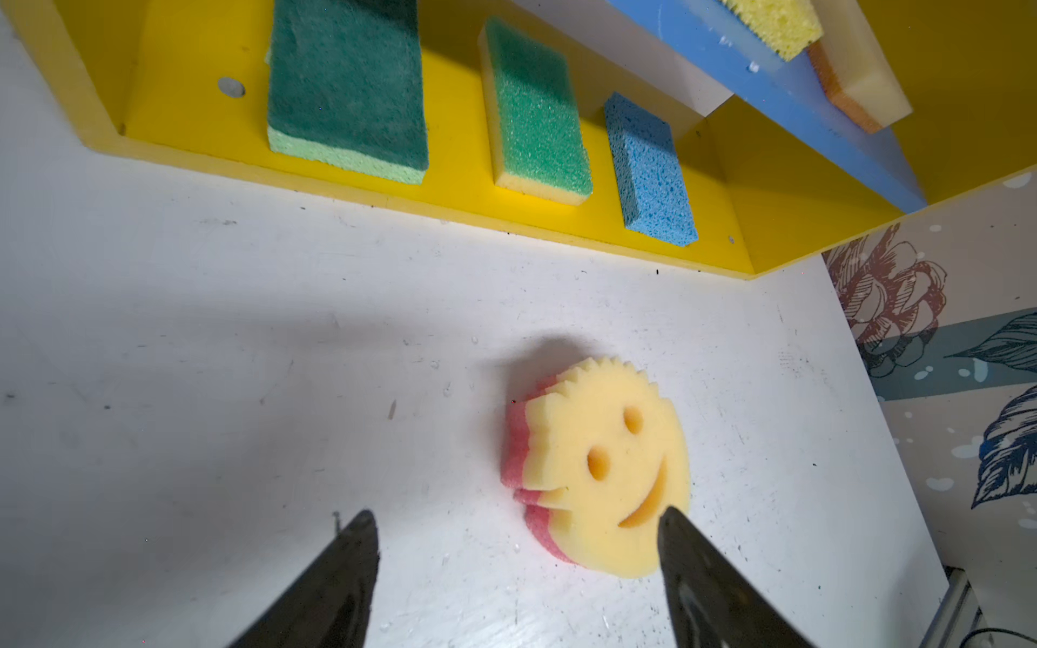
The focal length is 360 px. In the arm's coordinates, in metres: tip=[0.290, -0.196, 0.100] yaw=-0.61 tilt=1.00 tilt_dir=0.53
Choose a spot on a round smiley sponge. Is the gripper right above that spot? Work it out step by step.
Round smiley sponge: at (596, 473)
Where the gripper would land: (409, 505)
Error right in the picture ≈ 0.088 m
Error up in the picture ≈ 0.012 m
Picture right, in the arm's axes = (cos(yaw), sin(yaw)) = (cos(-0.61), sin(-0.61)) = (0.820, -0.573)
Picture up, in the arm's axes = (-sin(yaw), cos(yaw)) = (0.573, 0.820)
Move = error right × picture right + error up × picture up = 0.088 × (0.820, -0.573) + 0.012 × (0.573, 0.820) = (0.079, -0.041) m
Target = tip + move = (0.290, -0.196) + (0.079, -0.041) = (0.369, -0.237) m
Length of the move = √(0.079² + (-0.041)²) = 0.089 m
Lined up (within 0.02 m)? 0.089 ≥ 0.02, so no
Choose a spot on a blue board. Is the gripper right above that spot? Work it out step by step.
Blue board: at (704, 32)
Where the gripper would land: (409, 505)
Error right in the picture ≈ 0.043 m
Error up in the picture ≈ 0.146 m
Picture right, in the arm's axes = (cos(yaw), sin(yaw)) = (cos(-0.61), sin(-0.61)) = (0.820, -0.573)
Picture up, in the arm's axes = (-sin(yaw), cos(yaw)) = (0.573, 0.820)
Move = error right × picture right + error up × picture up = 0.043 × (0.820, -0.573) + 0.146 × (0.573, 0.820) = (0.119, 0.095) m
Target = tip + move = (0.290, -0.196) + (0.119, 0.095) = (0.409, -0.101) m
Length of the move = √(0.119² + 0.095²) = 0.152 m
Lined up (within 0.02 m)? 0.152 ≥ 0.02, so no
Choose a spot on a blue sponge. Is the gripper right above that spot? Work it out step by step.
Blue sponge: at (653, 194)
Where the gripper would land: (409, 505)
Error right in the picture ≈ 0.170 m
Error up in the picture ≈ 0.214 m
Picture right, in the arm's axes = (cos(yaw), sin(yaw)) = (cos(-0.61), sin(-0.61)) = (0.820, -0.573)
Picture up, in the arm's axes = (-sin(yaw), cos(yaw)) = (0.573, 0.820)
Move = error right × picture right + error up × picture up = 0.170 × (0.820, -0.573) + 0.214 × (0.573, 0.820) = (0.262, 0.078) m
Target = tip + move = (0.290, -0.196) + (0.262, 0.078) = (0.552, -0.118) m
Length of the move = √(0.262² + 0.078²) = 0.273 m
Lined up (within 0.02 m)? 0.273 ≥ 0.02, so no
